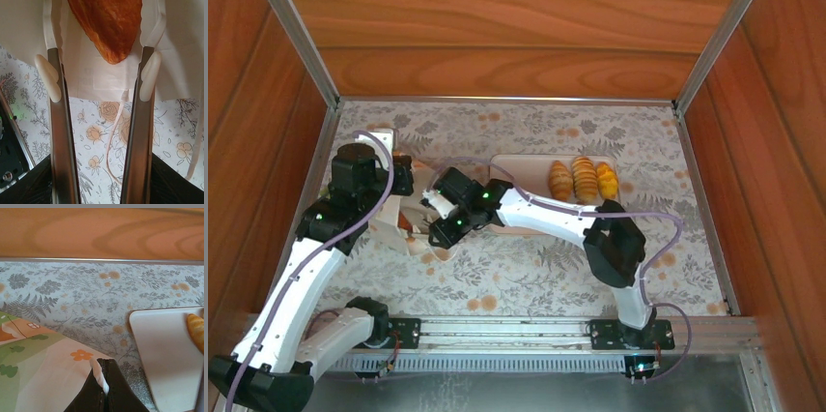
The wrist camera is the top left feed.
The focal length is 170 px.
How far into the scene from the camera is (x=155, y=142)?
185 millimetres

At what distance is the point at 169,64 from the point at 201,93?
4.3cm

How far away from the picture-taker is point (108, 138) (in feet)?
0.676

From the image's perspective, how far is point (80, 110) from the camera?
222 millimetres

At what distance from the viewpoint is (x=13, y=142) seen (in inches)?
10.02

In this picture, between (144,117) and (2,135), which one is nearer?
(144,117)

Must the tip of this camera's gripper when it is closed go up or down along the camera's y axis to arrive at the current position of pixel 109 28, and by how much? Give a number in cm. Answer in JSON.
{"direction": "up", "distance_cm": 10.2}

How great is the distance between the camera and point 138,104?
0.075 metres

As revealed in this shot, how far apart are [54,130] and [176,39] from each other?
0.161 meters

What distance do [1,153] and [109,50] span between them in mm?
239

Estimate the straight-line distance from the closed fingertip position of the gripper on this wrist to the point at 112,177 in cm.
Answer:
12.2

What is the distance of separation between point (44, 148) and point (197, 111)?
206 mm

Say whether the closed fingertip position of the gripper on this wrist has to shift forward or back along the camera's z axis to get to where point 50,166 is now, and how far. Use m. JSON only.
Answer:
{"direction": "back", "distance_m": 0.026}

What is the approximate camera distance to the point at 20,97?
0.265m

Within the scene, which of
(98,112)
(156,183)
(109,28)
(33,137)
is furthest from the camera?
(33,137)

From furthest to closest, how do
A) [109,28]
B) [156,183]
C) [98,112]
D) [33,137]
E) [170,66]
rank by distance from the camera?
[33,137]
[98,112]
[170,66]
[109,28]
[156,183]

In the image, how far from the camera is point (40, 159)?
0.246 meters

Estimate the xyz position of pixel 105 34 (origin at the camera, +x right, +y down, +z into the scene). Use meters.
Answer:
(0.003, -0.063, 0.157)

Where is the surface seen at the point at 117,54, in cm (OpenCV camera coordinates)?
(1.6, -4.8, 16.7)

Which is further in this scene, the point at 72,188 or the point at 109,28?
the point at 109,28

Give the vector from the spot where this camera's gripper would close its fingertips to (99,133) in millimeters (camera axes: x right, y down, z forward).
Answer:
(-2, 7, 115)

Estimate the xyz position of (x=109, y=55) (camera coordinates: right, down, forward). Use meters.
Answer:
(0.008, -0.047, 0.166)

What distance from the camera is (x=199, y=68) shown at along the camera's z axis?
168 millimetres

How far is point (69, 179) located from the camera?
6.5cm

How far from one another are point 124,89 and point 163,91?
42mm

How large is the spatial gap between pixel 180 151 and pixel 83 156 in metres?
0.116

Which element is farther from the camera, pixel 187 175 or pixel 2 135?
pixel 2 135
